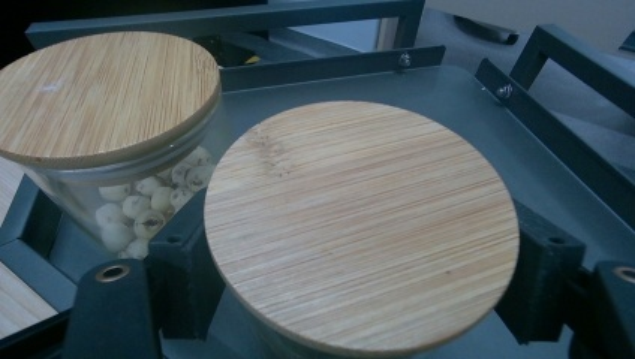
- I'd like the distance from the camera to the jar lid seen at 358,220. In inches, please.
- About 2.3 in.
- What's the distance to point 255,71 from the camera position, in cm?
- About 22.4 cm.
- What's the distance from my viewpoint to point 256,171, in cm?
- About 6.5 cm.
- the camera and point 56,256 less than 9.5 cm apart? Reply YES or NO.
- NO.
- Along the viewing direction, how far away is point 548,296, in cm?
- About 6.5 cm.
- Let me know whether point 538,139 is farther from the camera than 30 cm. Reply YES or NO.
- NO.
